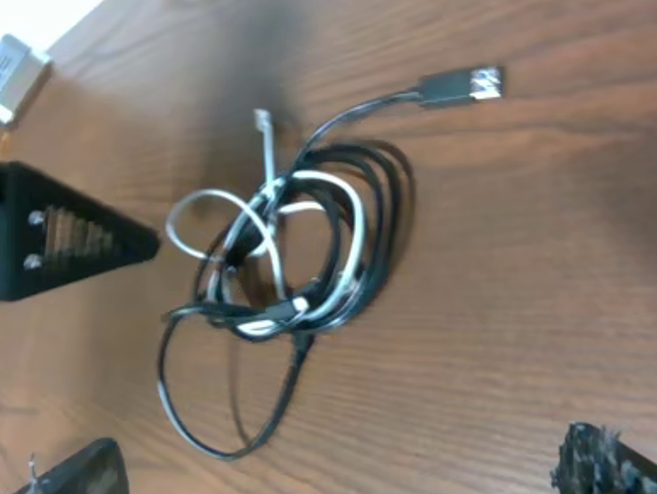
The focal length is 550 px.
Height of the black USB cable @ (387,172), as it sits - 1.2 in.
